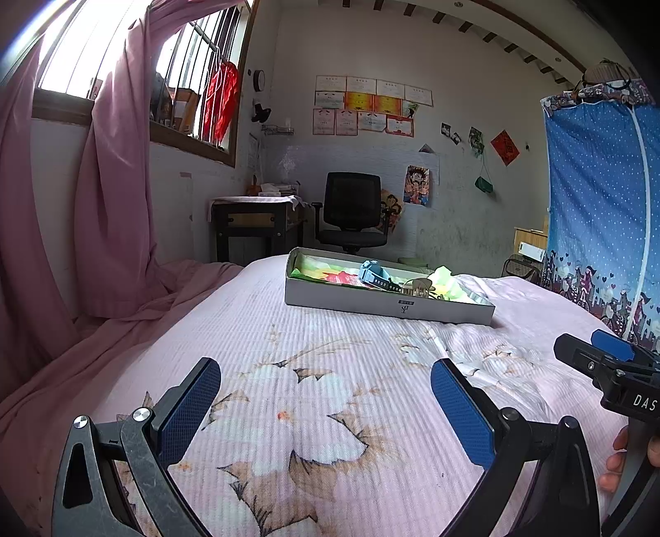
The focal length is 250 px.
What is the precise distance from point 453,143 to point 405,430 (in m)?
2.71

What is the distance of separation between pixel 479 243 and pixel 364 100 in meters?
1.85

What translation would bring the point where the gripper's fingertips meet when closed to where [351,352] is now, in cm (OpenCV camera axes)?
(2.3, 2.4, 9.5)

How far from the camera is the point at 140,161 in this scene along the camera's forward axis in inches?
17.62

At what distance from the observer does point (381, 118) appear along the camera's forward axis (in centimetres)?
196.7

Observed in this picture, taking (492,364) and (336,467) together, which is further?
(492,364)

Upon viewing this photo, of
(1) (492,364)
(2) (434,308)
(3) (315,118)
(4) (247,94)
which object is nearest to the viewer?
(1) (492,364)

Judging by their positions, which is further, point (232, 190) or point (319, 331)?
point (232, 190)

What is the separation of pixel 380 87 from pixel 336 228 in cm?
152.6

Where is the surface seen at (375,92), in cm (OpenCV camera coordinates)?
(47.2, -187.8, 187.8)

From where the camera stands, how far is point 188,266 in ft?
2.75

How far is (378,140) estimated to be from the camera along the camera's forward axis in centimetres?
203.9

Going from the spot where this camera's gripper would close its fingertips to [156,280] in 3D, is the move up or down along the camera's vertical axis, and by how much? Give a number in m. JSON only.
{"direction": "up", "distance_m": 0.057}

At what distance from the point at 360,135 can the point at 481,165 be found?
129.8 centimetres

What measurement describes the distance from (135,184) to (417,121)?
2434 mm

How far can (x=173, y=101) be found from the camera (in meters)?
0.67

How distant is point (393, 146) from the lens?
2054mm

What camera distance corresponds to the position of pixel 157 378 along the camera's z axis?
17.8 centimetres

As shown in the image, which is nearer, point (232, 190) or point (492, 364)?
point (492, 364)

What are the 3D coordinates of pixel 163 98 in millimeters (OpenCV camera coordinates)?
(-623, -727, 616)

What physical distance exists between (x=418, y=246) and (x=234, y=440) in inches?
96.82

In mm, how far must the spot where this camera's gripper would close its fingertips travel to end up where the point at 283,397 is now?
64

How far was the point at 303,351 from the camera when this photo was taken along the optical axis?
0.22 metres

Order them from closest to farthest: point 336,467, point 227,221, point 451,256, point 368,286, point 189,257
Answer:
1. point 336,467
2. point 368,286
3. point 189,257
4. point 227,221
5. point 451,256

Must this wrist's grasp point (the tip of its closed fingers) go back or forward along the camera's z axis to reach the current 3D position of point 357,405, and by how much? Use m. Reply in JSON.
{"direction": "forward", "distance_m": 0.031}

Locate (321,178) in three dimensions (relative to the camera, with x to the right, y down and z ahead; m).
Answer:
(-0.037, -0.985, 2.141)

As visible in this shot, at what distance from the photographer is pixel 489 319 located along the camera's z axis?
0.36 metres
